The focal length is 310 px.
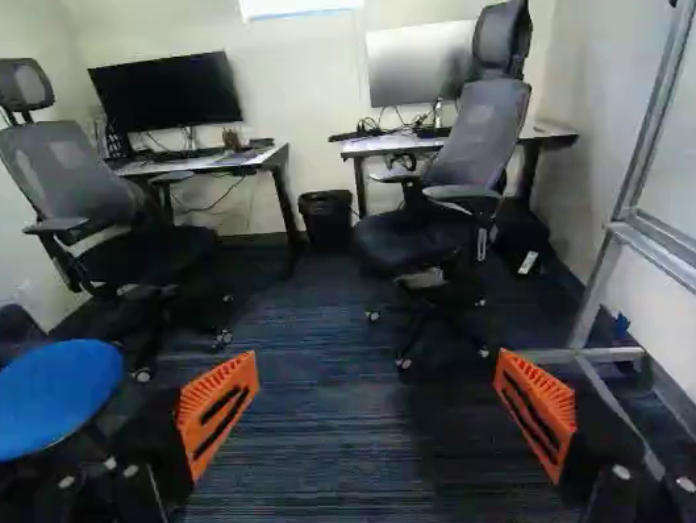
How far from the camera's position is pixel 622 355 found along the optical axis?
3.689 ft

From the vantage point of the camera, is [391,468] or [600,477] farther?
[391,468]

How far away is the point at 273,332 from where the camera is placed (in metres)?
1.655

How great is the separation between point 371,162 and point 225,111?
94.5 centimetres

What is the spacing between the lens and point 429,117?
2.049 meters

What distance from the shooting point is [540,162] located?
1.992m

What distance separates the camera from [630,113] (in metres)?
1.205

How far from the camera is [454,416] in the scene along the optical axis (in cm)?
109.3

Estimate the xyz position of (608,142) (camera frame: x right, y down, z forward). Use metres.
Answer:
(1.149, -0.523, 1.340)

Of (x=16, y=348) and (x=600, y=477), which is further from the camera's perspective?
(x=16, y=348)

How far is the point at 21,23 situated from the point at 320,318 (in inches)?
85.62

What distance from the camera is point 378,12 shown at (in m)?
1.854

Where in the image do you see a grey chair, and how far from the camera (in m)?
(76,195), 1.377 m

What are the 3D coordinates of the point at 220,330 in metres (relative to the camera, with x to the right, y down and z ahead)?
(-0.673, 0.367, 1.693)

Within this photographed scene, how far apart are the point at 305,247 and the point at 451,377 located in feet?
5.185

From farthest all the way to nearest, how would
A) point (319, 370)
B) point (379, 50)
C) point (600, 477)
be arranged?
point (379, 50), point (319, 370), point (600, 477)

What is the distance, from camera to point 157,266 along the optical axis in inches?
53.09

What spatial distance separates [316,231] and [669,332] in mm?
1917
